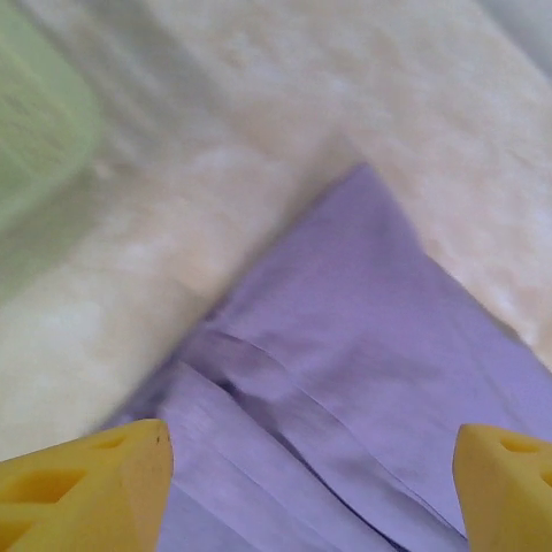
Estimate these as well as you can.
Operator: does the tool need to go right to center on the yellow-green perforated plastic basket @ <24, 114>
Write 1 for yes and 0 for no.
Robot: 0
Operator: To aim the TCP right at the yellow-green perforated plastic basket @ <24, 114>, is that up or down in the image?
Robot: up
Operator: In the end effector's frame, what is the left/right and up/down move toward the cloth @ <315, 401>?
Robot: 0.1 centimeters right, 7.2 centimeters down
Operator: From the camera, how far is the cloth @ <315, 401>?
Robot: around 21.2 centimeters
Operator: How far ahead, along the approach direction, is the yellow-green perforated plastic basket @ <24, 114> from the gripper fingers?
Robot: around 7.5 centimeters
